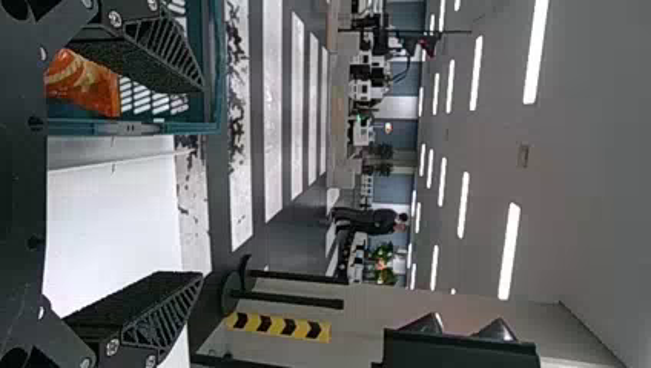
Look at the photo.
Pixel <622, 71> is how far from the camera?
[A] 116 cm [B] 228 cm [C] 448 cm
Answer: [B] 228 cm
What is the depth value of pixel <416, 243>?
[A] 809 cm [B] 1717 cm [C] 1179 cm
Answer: [C] 1179 cm
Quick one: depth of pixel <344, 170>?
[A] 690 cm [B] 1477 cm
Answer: [A] 690 cm
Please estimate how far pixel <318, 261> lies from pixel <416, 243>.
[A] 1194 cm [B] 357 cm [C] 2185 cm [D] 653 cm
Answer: [D] 653 cm
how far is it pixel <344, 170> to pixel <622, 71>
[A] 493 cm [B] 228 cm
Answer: [A] 493 cm
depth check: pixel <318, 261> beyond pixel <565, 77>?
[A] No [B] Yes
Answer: [B] Yes
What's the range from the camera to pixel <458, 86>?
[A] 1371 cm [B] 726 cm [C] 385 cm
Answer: [B] 726 cm
